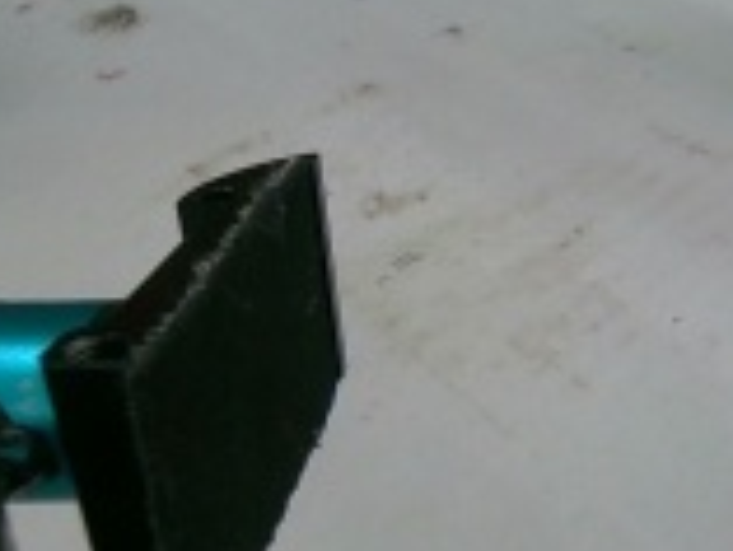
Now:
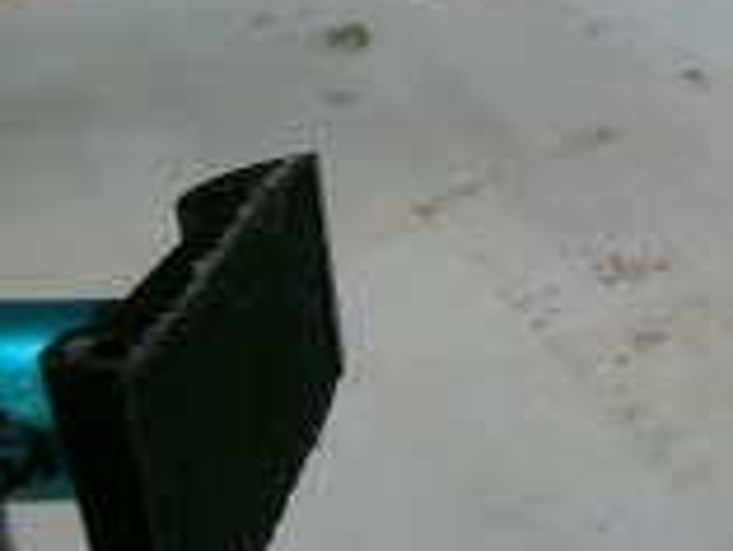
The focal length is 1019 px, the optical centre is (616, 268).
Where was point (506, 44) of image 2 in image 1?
[274, 14]
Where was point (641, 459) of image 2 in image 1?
[400, 360]
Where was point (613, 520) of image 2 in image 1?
[375, 411]
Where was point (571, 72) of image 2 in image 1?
[338, 35]
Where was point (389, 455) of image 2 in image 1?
hidden
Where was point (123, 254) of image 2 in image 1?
out of view
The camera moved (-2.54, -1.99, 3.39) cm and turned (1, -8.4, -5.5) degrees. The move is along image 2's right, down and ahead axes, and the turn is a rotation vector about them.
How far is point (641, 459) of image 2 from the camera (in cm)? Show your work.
Same point in image 1: (400, 360)
Lens distortion: small
Corrected for the turn = (400, 360) rotated by (-1, 8.4, 5.5) degrees = (544, 362)
Parallax in x = 544 − 641 = -97 px
Pixels from centre = 544 − 616 = -72 px
Depth = (focal length × move right − pixels from centre × move ahead) ÷ parallax = (1019 × (-2.54) − (-72) × 3.39) ÷ (-97) = (-2588.26 − (-244.08)) ÷ (-97) = -2344.18 ÷ (-97) = 24.2 cm
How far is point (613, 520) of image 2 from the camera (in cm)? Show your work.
Same point in image 1: (375, 411)
Lens distortion: small
Corrected for the turn = (375, 411) rotated by (-1, 8.4, 5.5) degrees = (515, 409)
Parallax in y = 409 − 520 = -111 px
Pixels from centre = 409 − 268 = 141 px
Depth = (focal length × move down − pixels from centre × move ahead) ÷ parallax = (1019 × (-1.99) − 141 × 3.39) ÷ (-111) = (-2027.81 − 477.99) ÷ (-111) = -2505.8 ÷ (-111) = 22.6 cm
